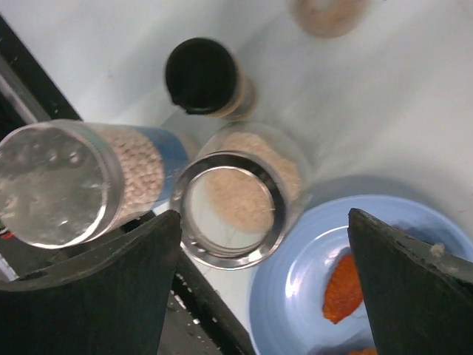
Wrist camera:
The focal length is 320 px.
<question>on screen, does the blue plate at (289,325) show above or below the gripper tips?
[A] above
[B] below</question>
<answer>B</answer>
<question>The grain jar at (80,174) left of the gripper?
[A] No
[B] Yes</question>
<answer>B</answer>
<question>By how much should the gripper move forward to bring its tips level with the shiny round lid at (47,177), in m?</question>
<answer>0.006 m</answer>
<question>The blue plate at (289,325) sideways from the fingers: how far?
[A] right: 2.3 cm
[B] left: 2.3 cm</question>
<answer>A</answer>
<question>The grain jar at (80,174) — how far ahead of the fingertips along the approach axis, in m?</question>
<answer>0.006 m</answer>
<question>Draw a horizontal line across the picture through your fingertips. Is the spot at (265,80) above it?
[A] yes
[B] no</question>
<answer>A</answer>
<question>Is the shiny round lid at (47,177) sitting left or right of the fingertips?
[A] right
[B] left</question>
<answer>B</answer>
